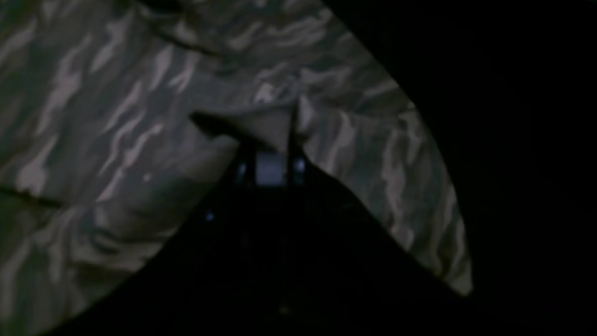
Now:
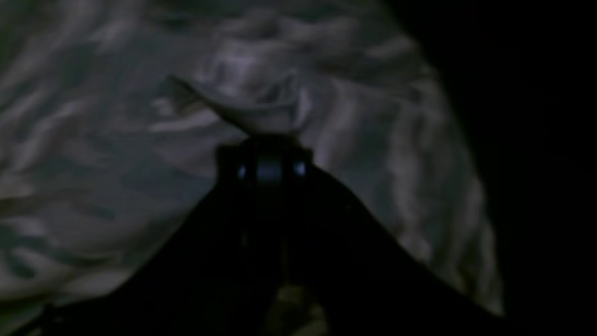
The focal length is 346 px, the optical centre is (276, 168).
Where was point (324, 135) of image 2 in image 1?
[333, 151]
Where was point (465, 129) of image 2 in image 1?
[442, 149]
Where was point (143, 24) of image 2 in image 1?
[206, 73]
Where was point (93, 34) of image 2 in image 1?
[173, 80]
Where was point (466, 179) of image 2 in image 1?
[443, 186]
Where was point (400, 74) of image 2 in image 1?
[390, 108]
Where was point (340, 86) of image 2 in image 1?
[345, 116]
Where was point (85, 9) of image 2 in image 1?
[168, 64]
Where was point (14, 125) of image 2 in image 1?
[122, 139]
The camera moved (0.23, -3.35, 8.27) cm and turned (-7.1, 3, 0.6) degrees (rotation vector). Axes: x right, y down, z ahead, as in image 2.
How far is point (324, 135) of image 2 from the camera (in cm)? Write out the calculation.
Match in image 1: (333, 151)
Lens distortion: small
Without the rotation = (333, 151) rotated by (7.1, -3, -0.6) degrees = (315, 107)
Shift in y = 107 - 135 = -28 px
Pixels from centre = 107 - 168 = -61 px
Depth = (focal length * move down - pixels from centre * move ahead) / shift = (346 * (-3.35) - (-61) * 8.27) / (-28) = (-1159.1 - (-504.47)) / (-28) = -654.63 / (-28) = 23.4 cm
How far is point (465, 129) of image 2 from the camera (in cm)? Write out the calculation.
Match in image 1: (442, 149)
Lens distortion: small
Without the rotation = (442, 149) rotated by (7.1, -3, -0.6) degrees = (422, 105)
Shift in x = 422 - 465 = -43 px
Pixels from centre = 422 - 276 = 146 px
Depth = (focal length * move right - pixels from centre * move ahead) / shift = (346 * 0.23 - 146 * 8.27) / (-43) = (79.58 - 1207.42) / (-43) = -1127.84 / (-43) = 26.2 cm
